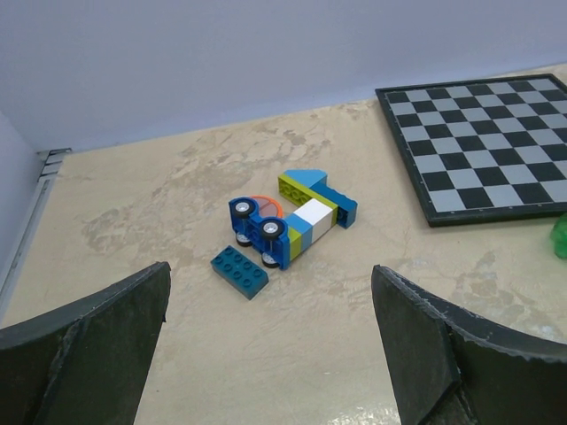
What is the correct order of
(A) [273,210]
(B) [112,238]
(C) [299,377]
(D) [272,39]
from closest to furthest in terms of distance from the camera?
(C) [299,377] → (A) [273,210] → (B) [112,238] → (D) [272,39]

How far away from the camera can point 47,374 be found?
0.072 meters

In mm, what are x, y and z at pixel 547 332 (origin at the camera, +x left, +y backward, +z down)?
(-255, -336, 115)

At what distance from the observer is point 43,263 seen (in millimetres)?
444

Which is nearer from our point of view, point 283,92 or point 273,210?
point 273,210

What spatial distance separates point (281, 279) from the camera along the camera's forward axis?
0.400m

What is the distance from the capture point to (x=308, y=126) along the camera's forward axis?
59.7 cm

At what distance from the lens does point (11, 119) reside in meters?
0.575

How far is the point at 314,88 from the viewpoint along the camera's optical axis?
640 millimetres

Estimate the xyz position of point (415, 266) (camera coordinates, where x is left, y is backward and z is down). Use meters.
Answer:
(-0.146, -0.397, 0.059)

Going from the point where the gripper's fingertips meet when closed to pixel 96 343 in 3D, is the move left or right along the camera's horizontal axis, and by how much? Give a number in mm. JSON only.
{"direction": "left", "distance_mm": 43}

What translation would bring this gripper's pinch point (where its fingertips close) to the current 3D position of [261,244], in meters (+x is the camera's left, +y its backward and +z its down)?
(0.024, -0.262, 0.011)

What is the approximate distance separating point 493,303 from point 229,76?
0.518 meters

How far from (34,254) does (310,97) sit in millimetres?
505

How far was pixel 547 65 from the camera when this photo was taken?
671mm

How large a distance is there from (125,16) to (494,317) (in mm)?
623

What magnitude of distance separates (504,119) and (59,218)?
0.686m

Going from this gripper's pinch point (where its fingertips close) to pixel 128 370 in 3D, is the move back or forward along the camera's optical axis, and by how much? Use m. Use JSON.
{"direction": "back", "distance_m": 0.039}

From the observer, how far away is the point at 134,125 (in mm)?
625

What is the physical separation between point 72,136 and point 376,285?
663 millimetres

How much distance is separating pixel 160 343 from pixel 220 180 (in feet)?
0.818

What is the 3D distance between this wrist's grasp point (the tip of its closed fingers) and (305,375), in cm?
22.3

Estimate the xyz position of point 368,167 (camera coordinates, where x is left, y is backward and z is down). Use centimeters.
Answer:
(-11.9, -51.4, -7.1)

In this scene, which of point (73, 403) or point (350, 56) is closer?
point (73, 403)

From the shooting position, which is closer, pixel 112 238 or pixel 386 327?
pixel 386 327

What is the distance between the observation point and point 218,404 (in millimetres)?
318

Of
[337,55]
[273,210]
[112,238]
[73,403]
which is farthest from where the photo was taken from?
[337,55]
